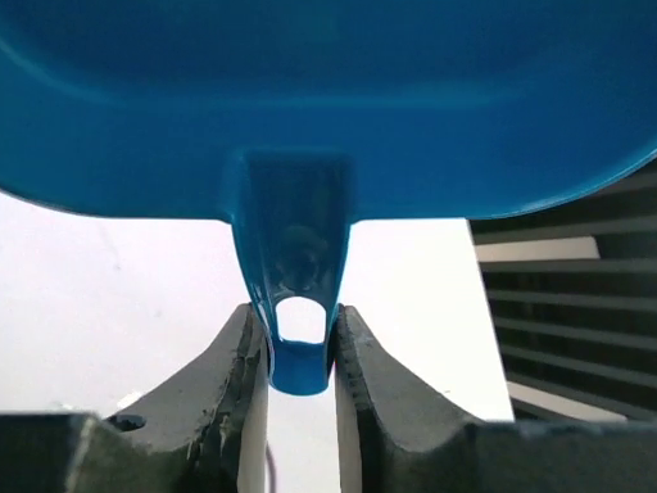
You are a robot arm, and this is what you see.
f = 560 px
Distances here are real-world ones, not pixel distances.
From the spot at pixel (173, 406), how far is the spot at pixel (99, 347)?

66.3 centimeters.

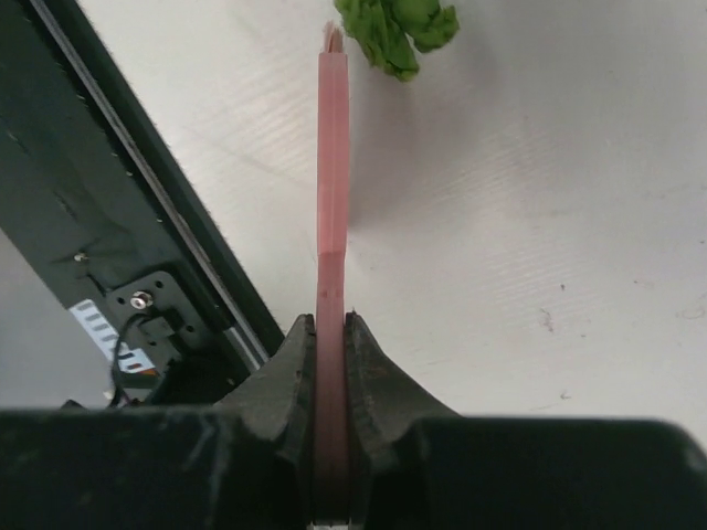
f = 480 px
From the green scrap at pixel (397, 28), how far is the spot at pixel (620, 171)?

13.2 centimeters.

